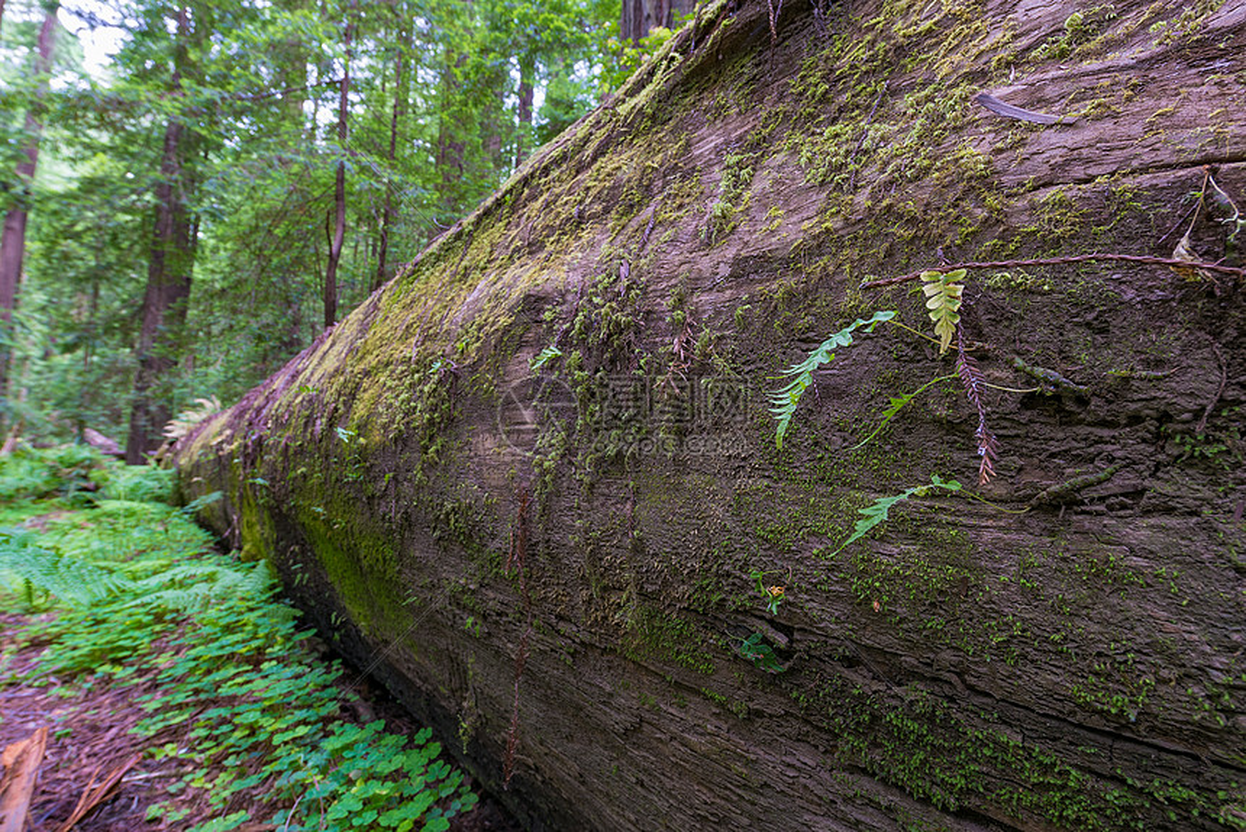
deeper object, the surface at column 945, row 13 vs the fern frond at column 978, row 405 ... the surface at column 945, row 13
closest between the fern leaf at column 809, row 367 and the surface at column 633, row 302 ... the fern leaf at column 809, row 367
shallower of the surface at column 907, row 96 and the surface at column 1210, row 651 ... the surface at column 1210, row 651
3D distance between the fern leaf at column 809, row 367 and the fern frond at column 978, row 405 ... 193 mm
